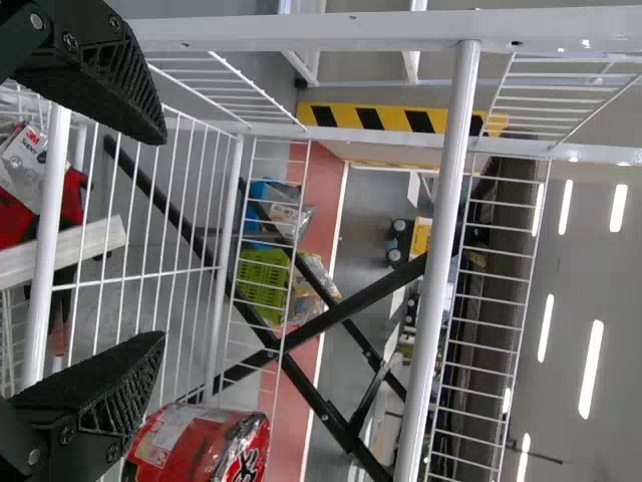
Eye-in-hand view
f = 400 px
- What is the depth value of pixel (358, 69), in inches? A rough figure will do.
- Its depth is about 60 inches.
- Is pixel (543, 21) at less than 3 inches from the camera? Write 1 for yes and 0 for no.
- 0
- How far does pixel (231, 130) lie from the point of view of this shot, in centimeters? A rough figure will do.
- Around 53 centimeters.
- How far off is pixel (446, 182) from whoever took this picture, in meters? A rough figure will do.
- I'd estimate 0.20 meters.
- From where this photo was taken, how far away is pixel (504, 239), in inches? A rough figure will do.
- Its depth is about 17 inches.
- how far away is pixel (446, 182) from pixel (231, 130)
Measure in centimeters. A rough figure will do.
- That's roughly 39 centimeters.
